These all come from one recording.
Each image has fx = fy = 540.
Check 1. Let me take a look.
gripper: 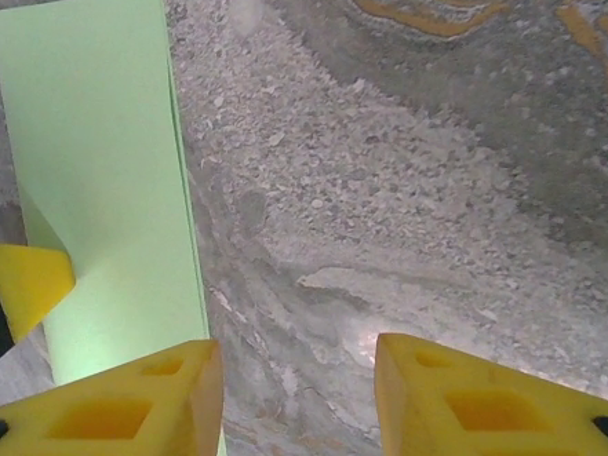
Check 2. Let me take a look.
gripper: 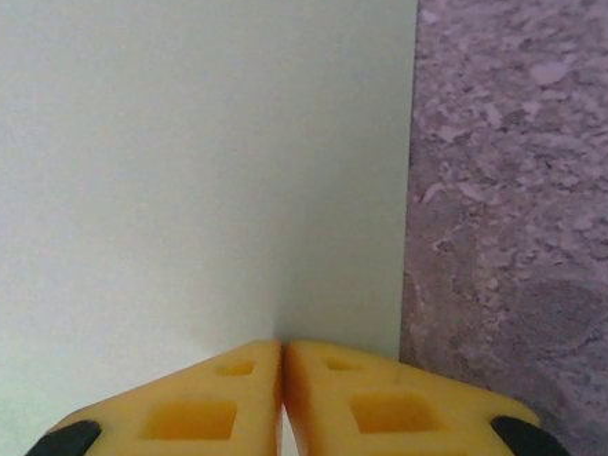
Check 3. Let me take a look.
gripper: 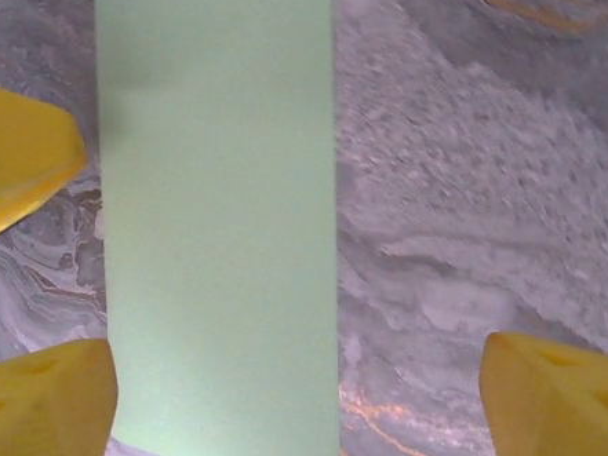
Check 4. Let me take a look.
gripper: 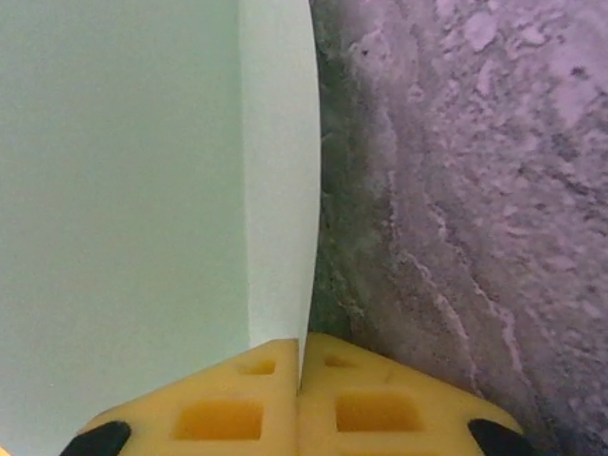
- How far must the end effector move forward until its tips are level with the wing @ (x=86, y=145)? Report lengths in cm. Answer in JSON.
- {"result_cm": 0.7}
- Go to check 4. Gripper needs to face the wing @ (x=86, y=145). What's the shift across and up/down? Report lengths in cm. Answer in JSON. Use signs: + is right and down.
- {"right_cm": -3.3, "down_cm": -3.8}
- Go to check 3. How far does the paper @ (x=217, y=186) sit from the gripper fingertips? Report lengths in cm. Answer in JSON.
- {"result_cm": 9.9}
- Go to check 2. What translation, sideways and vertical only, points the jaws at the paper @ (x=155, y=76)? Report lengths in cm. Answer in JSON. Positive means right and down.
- {"right_cm": -2.3, "down_cm": -4.8}
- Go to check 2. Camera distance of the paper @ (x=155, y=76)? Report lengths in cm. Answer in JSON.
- {"result_cm": 8.4}
